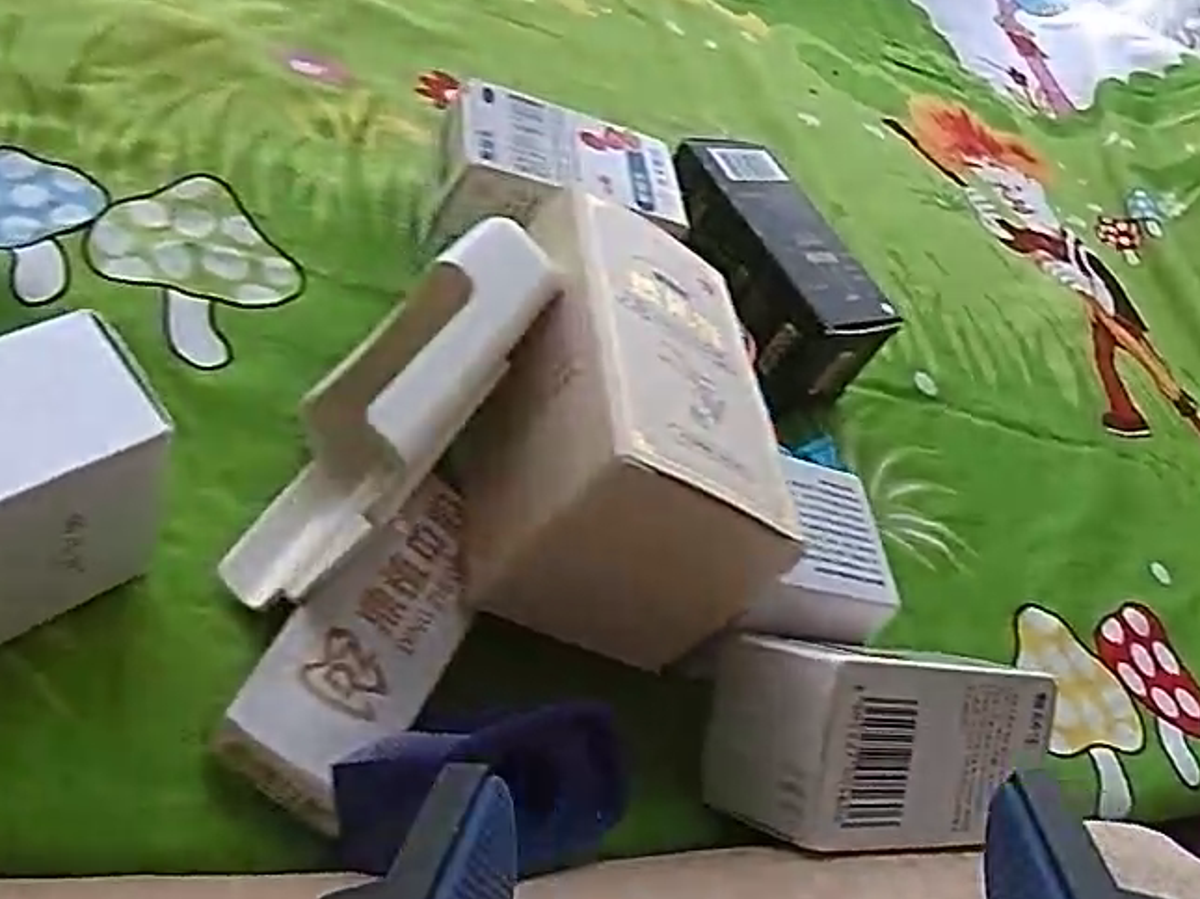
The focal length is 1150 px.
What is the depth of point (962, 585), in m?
0.354
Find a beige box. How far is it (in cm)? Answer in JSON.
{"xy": [644, 443], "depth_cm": 21.0}
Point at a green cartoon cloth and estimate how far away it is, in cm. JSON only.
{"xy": [393, 99], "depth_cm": 35.1}
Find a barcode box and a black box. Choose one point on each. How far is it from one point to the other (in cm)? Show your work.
Barcode box: pixel (877, 741), depth ~ 22.4 cm
Black box: pixel (784, 285), depth ~ 33.3 cm
Offset in the image plane ~ 11.1 cm
Depth offset = 33.3 - 22.4 = 10.9 cm
Total distance = sqrt(offset in the image plane**2 + depth offset**2) = sqrt(11.1**2 + 10.9**2) = 15.6 cm
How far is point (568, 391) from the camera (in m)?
0.224
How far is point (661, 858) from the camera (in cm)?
21.6
